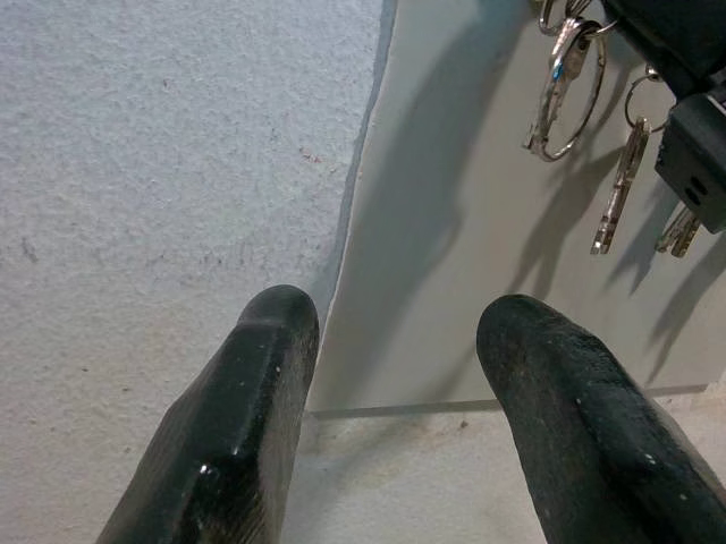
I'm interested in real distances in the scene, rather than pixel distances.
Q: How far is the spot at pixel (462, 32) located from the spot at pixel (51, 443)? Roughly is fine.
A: The spot at pixel (462, 32) and the spot at pixel (51, 443) are 0.20 m apart.
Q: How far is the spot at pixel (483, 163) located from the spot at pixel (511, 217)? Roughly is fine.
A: The spot at pixel (483, 163) and the spot at pixel (511, 217) are 0.03 m apart.
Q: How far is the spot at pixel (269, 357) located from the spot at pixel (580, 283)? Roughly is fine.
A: The spot at pixel (269, 357) and the spot at pixel (580, 283) are 0.19 m apart.
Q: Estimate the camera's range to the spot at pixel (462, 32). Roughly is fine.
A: The depth of the spot at pixel (462, 32) is 0.15 m.
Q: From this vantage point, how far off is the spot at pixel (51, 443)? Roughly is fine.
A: Looking through the camera, the spot at pixel (51, 443) is about 0.16 m away.
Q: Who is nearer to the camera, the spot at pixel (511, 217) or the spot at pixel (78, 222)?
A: Of the spot at pixel (511, 217) and the spot at pixel (78, 222), nearest the camera position is the spot at pixel (78, 222).
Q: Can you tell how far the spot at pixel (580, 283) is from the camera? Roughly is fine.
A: The distance between the camera and the spot at pixel (580, 283) comes out to 0.21 m.
